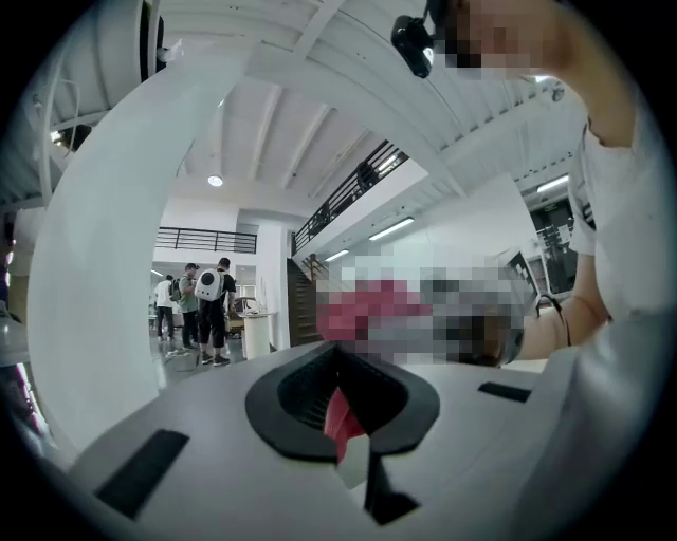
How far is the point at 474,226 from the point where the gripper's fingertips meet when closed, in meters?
3.388

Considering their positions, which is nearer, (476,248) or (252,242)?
(476,248)

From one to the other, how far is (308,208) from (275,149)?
3198 millimetres

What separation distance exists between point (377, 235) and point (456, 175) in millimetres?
1987

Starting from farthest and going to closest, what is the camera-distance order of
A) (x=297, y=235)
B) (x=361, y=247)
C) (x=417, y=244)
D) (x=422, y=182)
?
(x=297, y=235) → (x=361, y=247) → (x=417, y=244) → (x=422, y=182)

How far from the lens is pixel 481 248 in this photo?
222.1 cm

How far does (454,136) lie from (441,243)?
1979 mm

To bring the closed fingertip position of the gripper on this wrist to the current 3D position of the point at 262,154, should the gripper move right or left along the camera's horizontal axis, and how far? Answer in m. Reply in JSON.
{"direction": "left", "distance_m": 2.802}

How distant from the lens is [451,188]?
2445mm

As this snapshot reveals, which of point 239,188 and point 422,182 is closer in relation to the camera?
point 422,182

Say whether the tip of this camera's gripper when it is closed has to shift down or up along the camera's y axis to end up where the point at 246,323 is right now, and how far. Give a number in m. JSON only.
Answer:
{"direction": "down", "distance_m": 0.617}

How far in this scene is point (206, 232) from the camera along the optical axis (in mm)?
5007

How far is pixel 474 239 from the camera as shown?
2.326 meters

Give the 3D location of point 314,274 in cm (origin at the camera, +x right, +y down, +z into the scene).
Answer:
(-69.9, 19.9, 483.7)

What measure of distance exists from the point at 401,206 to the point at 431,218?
0.717m

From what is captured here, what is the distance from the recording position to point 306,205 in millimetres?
7548

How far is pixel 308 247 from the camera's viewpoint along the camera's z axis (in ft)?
16.904

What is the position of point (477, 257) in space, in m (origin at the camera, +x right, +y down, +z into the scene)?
(2.475, -0.184, 2.291)

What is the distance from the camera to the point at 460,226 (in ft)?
8.293

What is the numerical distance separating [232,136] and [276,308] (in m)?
5.757

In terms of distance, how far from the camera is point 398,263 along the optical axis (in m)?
3.822

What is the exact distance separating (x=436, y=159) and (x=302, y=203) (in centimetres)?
677.9

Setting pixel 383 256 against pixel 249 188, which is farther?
pixel 249 188

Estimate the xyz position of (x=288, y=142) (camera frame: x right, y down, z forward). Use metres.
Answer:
(-1.733, -4.435, 4.638)

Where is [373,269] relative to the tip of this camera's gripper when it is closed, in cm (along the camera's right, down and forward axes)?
(104.1, 1.2, 442.3)

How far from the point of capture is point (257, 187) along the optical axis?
6293 mm

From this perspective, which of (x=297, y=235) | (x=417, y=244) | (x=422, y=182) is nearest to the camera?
(x=422, y=182)
